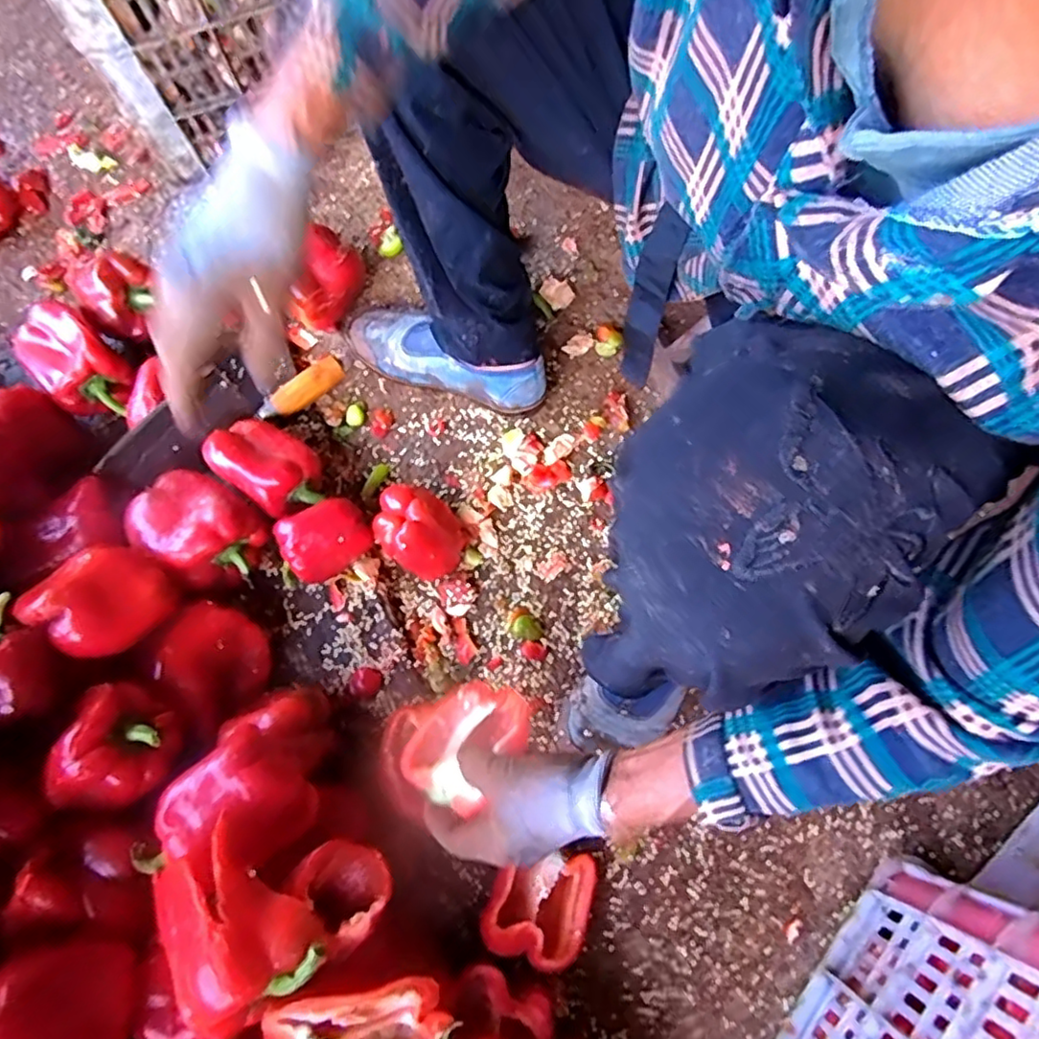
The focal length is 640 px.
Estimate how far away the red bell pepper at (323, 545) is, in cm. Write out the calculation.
Endpoints: (283, 559), (365, 522)
Physical size ≈ 9.0 cm
Size in pixels = √((365 − 283)² + (559 − 522)²) = 90 px
Depth = focal length × physical size / size in pixels = 640 × 9.0 / 90 = 64.0 cm
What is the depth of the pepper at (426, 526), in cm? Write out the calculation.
Endpoints: (379, 500), (461, 562)
Physical size ≈ 10.3 cm
Size in pixels = √((461 − 379)² + (562 − 500)²) = 103 px
Depth = focal length × physical size / size in pixels = 640 × 10.3 / 103 = 64.0 cm
